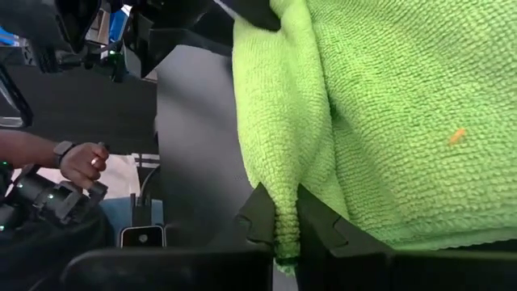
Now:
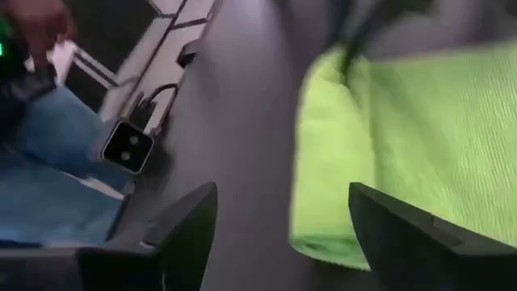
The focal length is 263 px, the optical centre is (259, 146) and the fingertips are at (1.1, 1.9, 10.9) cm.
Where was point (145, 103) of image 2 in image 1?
[140, 199]
